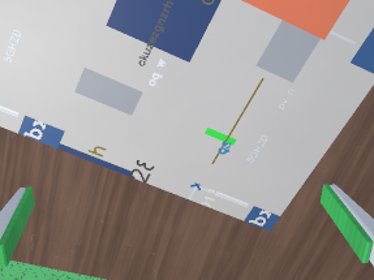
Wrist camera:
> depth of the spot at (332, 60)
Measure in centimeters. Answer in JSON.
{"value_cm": 26.0}
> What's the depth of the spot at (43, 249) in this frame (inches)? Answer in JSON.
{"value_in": 12.6}
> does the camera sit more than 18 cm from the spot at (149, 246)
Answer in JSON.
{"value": true}
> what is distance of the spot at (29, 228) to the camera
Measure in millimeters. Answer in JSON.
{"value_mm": 307}
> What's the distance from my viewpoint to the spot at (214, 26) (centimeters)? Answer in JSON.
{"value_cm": 24.0}
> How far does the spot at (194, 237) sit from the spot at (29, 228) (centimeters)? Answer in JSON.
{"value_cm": 13.8}
